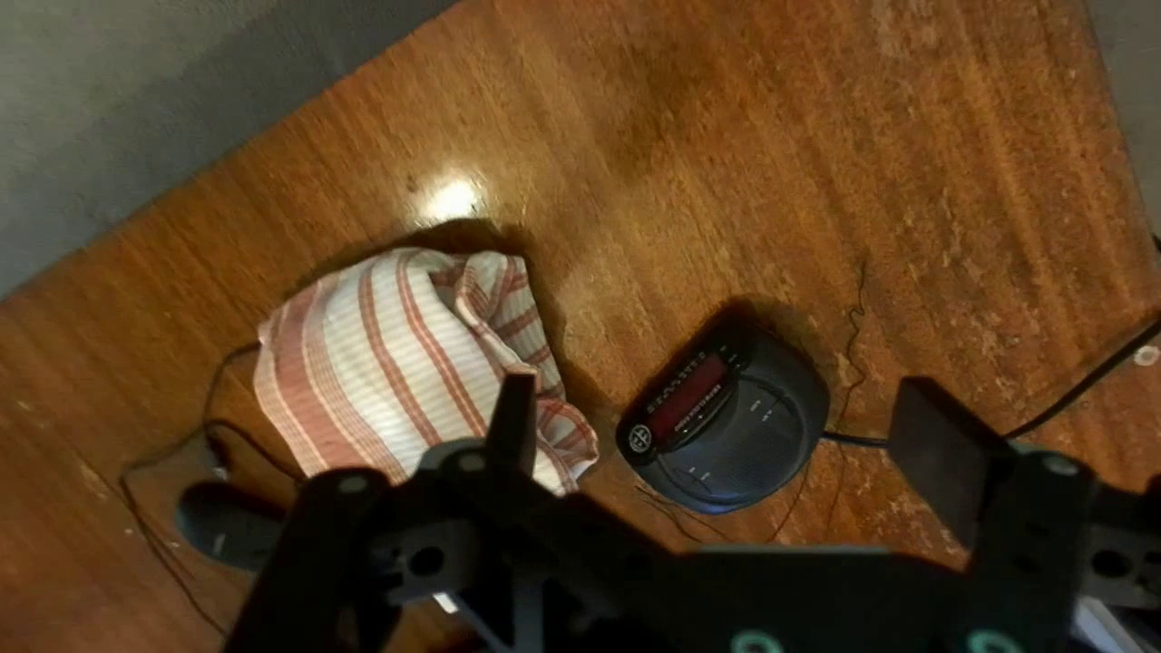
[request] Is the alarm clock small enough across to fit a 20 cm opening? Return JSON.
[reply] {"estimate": true}
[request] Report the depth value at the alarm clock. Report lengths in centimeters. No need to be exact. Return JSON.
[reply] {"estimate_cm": 43}
